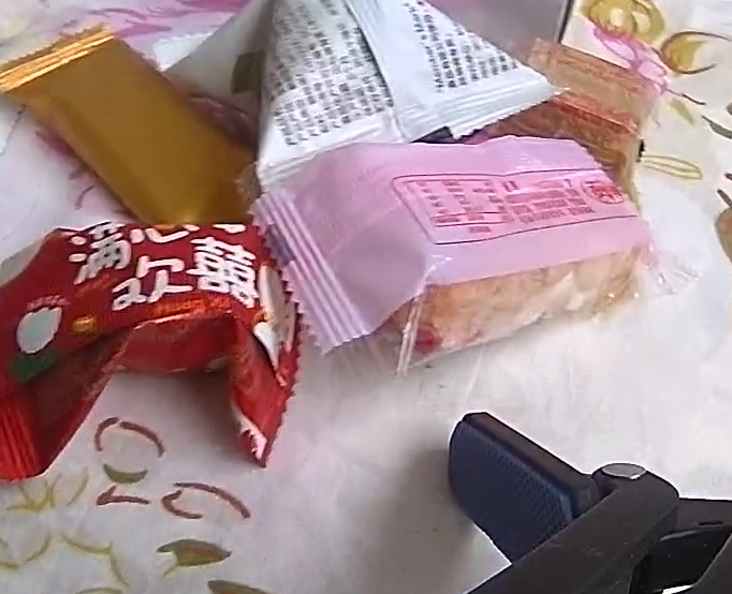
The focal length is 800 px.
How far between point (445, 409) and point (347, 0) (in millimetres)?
94

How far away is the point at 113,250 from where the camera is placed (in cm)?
14.3

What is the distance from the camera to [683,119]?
10.03 inches

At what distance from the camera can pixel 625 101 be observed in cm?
22.1

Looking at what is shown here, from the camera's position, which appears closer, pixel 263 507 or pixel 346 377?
pixel 263 507

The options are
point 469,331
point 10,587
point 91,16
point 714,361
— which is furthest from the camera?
point 91,16

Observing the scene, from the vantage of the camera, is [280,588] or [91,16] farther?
[91,16]

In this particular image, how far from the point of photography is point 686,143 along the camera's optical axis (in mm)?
246

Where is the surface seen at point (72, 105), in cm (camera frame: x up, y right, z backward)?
(5.2, -7.8, -20.1)

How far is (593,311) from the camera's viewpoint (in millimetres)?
193

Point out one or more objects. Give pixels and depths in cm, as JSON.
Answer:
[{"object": "red foil snack packet", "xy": [137, 333], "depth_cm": 13.7}]

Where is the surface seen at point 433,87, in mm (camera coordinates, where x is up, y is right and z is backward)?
(48, 16, -181)

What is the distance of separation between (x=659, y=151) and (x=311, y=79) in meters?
0.13

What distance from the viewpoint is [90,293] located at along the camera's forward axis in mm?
138

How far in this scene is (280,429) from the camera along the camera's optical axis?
159 mm

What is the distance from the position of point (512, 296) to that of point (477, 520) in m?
0.05

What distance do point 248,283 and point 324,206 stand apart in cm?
2.1

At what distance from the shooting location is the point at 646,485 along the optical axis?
93 mm
